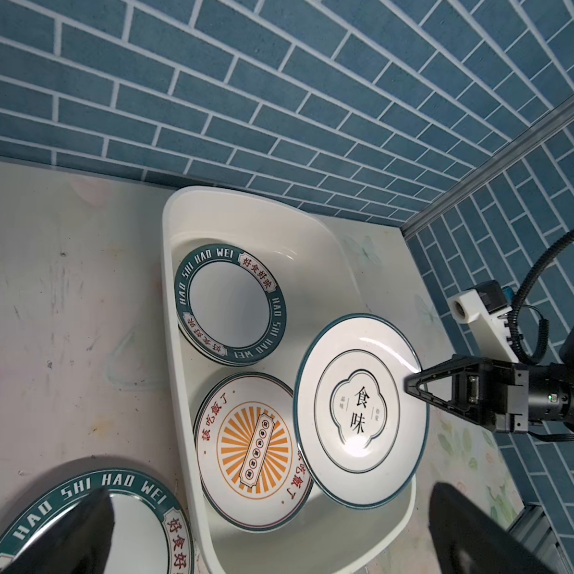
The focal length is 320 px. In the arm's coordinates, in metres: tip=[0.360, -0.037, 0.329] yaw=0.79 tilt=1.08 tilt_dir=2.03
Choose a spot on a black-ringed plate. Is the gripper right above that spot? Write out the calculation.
Black-ringed plate: at (360, 412)
Spot straight below the gripper: (103, 512)
Error right in the image: about 0.204 m
Error up in the image: about 0.080 m
Image right, in the arm's axes = (cos(yaw), sin(yaw)) = (cos(0.79), sin(0.79)) = (0.704, 0.710)
Image up, in the arm's axes = (-sin(yaw), cos(yaw)) = (-0.710, 0.704)
Move = error right * image right + error up * image up = 0.204 * (0.704, 0.710) + 0.080 * (-0.710, 0.704) = (0.087, 0.201) m
Target = tip + move = (0.360, -0.037) + (0.087, 0.201) = (0.447, 0.164) m
Distance to move = sqrt(0.087^2 + 0.201^2) = 0.219 m
Lined up (within 0.02 m)? 0.219 >= 0.02, so no
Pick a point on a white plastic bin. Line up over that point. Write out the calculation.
White plastic bin: at (172, 357)
Spot straight below the gripper: (103, 512)
Error right in the image: about 0.024 m
Error up in the image: about 0.129 m
Image right, in the arm's axes = (cos(yaw), sin(yaw)) = (cos(0.79), sin(0.79)) = (0.704, 0.710)
Image up, in the arm's axes = (-sin(yaw), cos(yaw)) = (-0.710, 0.704)
Move = error right * image right + error up * image up = 0.024 * (0.704, 0.710) + 0.129 * (-0.710, 0.704) = (-0.075, 0.108) m
Target = tip + move = (0.360, -0.037) + (-0.075, 0.108) = (0.285, 0.071) m
Distance to move = sqrt((-0.075)^2 + 0.108^2) = 0.131 m
Lined up already (within 0.02 m)? 0.131 >= 0.02, so no
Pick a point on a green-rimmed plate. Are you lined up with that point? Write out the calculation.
Green-rimmed plate: at (229, 304)
Spot straight below the gripper: (103, 512)
Error right in the image: about 0.113 m
Error up in the image: about 0.250 m
Image right, in the arm's axes = (cos(yaw), sin(yaw)) = (cos(0.79), sin(0.79)) = (0.704, 0.710)
Image up, in the arm's axes = (-sin(yaw), cos(yaw)) = (-0.710, 0.704)
Move = error right * image right + error up * image up = 0.113 * (0.704, 0.710) + 0.250 * (-0.710, 0.704) = (-0.098, 0.256) m
Target = tip + move = (0.360, -0.037) + (-0.098, 0.256) = (0.262, 0.219) m
Distance to move = sqrt((-0.098)^2 + 0.256^2) = 0.274 m
Lined up (within 0.02 m)? 0.274 >= 0.02, so no
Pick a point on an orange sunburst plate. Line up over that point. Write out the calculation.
Orange sunburst plate: at (252, 449)
Spot straight below the gripper: (103, 512)
Error right in the image: about 0.162 m
Error up in the image: about 0.064 m
Image right, in the arm's axes = (cos(yaw), sin(yaw)) = (cos(0.79), sin(0.79)) = (0.704, 0.710)
Image up, in the arm's axes = (-sin(yaw), cos(yaw)) = (-0.710, 0.704)
Move = error right * image right + error up * image up = 0.162 * (0.704, 0.710) + 0.064 * (-0.710, 0.704) = (0.069, 0.160) m
Target = tip + move = (0.360, -0.037) + (0.069, 0.160) = (0.429, 0.123) m
Distance to move = sqrt(0.069^2 + 0.160^2) = 0.174 m
Lined up already (within 0.02 m)? 0.174 >= 0.02, so no
